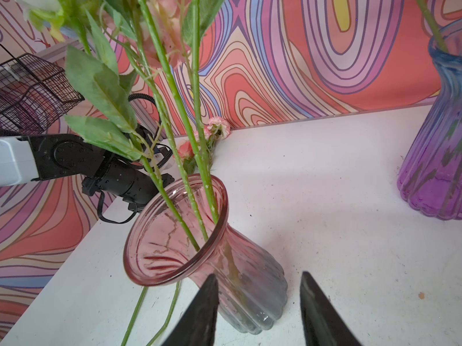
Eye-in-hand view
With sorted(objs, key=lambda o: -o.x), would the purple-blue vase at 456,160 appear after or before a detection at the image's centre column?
before
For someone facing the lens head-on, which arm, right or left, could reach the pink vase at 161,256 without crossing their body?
right
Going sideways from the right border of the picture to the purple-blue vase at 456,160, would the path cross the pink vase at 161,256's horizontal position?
no
